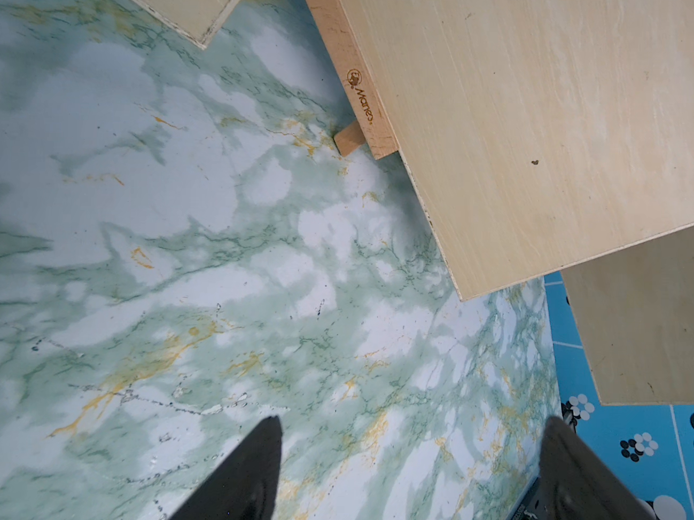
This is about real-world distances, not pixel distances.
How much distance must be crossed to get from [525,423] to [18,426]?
1.839 ft

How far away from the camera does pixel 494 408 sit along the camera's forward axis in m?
0.459

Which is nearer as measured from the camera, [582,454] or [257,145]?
[582,454]

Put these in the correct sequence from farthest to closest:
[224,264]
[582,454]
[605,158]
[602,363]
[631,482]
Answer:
[631,482]
[602,363]
[605,158]
[224,264]
[582,454]

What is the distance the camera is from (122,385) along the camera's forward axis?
0.637 feet

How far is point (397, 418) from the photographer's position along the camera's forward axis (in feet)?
1.068

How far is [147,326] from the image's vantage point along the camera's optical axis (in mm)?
203

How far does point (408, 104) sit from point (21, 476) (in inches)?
10.94

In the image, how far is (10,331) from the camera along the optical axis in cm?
17.1

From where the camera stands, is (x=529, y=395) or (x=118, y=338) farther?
(x=529, y=395)

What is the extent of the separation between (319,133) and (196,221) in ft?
0.398

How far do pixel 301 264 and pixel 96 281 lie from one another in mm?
116

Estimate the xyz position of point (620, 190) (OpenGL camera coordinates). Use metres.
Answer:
(0.222, 0.053, -0.257)

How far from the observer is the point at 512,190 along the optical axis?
275 mm

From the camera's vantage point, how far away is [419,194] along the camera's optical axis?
0.961 ft

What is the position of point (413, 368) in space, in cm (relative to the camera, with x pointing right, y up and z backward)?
(6.8, -9.7, -34.9)

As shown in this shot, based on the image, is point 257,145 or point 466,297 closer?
point 257,145

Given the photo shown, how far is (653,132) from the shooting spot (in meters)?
0.237

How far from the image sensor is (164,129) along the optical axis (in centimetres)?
21.5

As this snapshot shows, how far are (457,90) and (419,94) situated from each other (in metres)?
0.029

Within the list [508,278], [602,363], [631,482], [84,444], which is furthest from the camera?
[631,482]

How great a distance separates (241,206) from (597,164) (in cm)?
26.9

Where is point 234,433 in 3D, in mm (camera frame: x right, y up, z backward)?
(-62, -93, -228)
